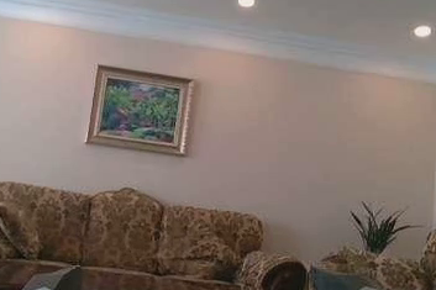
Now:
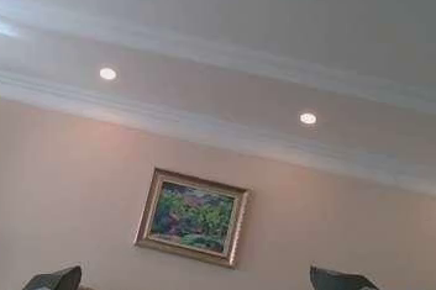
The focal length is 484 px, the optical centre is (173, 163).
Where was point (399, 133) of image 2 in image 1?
[333, 10]
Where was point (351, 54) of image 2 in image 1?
out of view
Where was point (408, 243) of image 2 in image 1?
[344, 118]
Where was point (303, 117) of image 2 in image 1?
[241, 0]
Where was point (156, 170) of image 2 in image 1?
[99, 68]
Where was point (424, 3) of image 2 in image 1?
out of view
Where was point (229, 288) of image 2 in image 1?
[182, 175]
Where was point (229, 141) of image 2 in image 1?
[169, 33]
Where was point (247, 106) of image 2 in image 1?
out of view
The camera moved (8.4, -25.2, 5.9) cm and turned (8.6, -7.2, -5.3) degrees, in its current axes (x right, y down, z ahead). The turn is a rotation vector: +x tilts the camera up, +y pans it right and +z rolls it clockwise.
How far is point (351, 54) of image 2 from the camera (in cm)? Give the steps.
In image 1: out of view, so can't triangulate
Depth by eye ≈ 271.7 cm
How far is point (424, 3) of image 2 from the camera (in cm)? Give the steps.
In image 1: out of view, so can't triangulate
Depth by eye ≈ 217.6 cm
